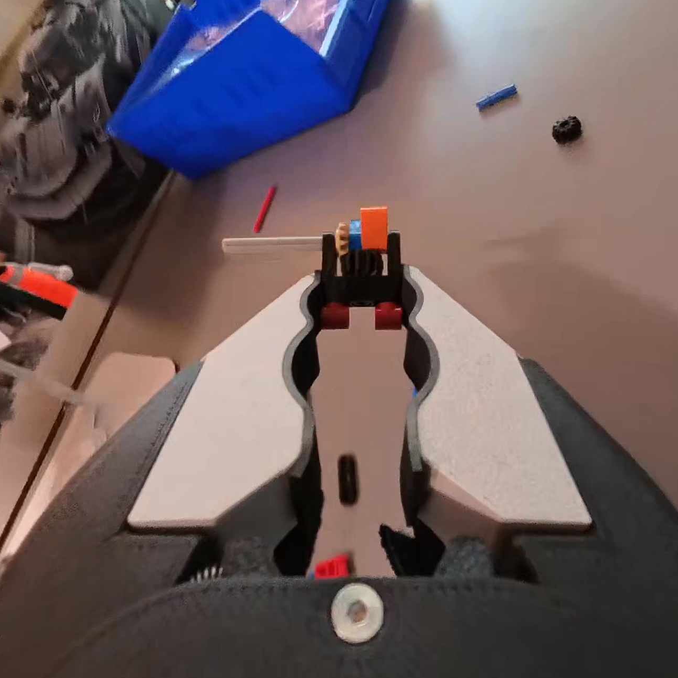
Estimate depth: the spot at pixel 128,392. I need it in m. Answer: 0.395 m.
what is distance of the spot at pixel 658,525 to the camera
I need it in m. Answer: 0.061 m.
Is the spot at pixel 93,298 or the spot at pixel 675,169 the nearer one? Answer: The spot at pixel 675,169.
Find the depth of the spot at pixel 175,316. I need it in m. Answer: 0.407 m.
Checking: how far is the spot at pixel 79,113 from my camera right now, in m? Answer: 0.528 m.
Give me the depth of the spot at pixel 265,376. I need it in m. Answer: 0.091 m.
